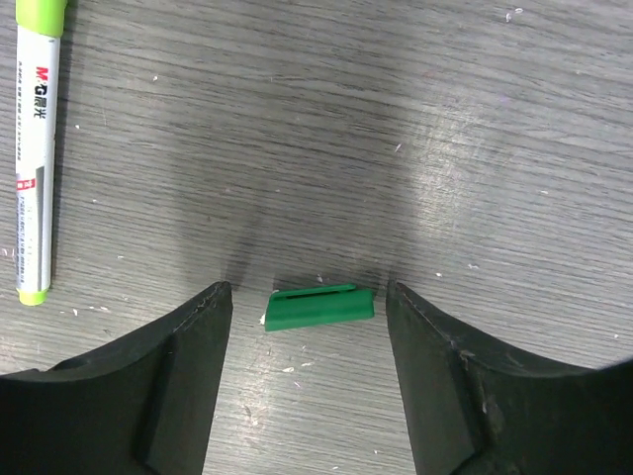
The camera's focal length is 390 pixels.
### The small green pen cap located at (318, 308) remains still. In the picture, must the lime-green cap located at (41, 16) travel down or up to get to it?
down

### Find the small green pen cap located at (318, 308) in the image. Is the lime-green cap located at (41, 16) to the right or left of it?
left

